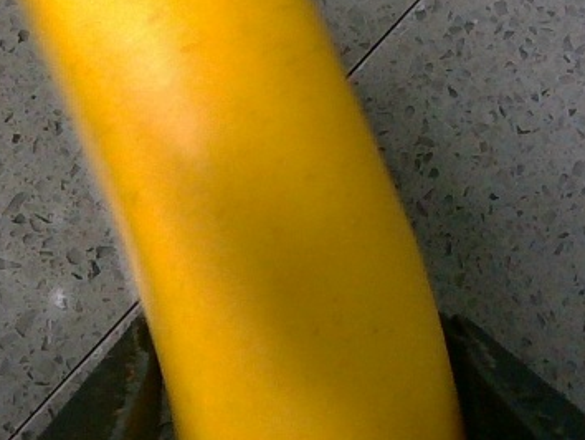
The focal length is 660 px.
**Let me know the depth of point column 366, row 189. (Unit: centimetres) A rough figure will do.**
roughly 8 cm

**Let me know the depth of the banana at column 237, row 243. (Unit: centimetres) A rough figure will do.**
roughly 8 cm

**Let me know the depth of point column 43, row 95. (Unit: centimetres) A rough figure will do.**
roughly 12 cm

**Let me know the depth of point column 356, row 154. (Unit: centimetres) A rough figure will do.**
roughly 8 cm

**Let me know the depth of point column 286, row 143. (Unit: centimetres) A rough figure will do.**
roughly 8 cm

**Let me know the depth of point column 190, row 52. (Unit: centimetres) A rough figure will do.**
roughly 8 cm

